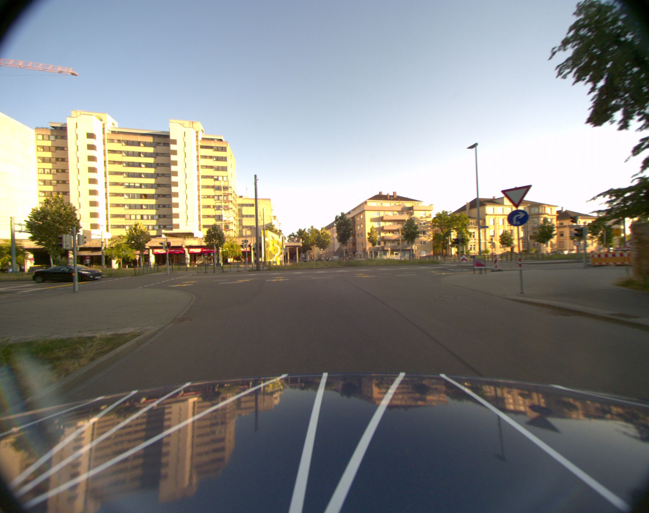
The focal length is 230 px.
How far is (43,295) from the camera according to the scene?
1172 cm

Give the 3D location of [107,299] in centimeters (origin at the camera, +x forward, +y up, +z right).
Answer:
(1005, -177, -961)

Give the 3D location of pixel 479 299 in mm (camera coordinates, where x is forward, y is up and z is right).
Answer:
(8133, -1442, 5471)

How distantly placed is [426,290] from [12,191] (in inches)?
3345

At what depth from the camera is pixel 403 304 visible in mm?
7310

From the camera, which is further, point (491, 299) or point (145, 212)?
point (145, 212)

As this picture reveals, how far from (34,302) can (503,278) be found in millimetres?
22714

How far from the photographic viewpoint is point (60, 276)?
17193 mm

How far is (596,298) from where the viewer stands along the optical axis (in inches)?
277

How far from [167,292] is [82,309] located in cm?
407

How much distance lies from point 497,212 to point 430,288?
263 ft

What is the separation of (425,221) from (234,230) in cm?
5518

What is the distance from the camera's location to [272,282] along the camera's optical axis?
1436cm

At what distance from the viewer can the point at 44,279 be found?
17183 millimetres

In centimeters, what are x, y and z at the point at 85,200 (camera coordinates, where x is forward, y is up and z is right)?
(5550, 1438, -5858)

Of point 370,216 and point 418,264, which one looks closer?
point 418,264

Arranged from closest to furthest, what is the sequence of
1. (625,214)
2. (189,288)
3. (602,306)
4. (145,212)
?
1. (602,306)
2. (625,214)
3. (189,288)
4. (145,212)

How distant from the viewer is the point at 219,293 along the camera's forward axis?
1084cm

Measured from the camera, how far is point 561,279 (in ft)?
36.8

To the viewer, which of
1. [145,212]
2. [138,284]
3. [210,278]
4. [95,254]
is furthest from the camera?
[145,212]

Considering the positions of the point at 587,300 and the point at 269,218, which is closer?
the point at 587,300

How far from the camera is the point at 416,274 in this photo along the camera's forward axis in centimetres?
1706

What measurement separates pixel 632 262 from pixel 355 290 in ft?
31.5
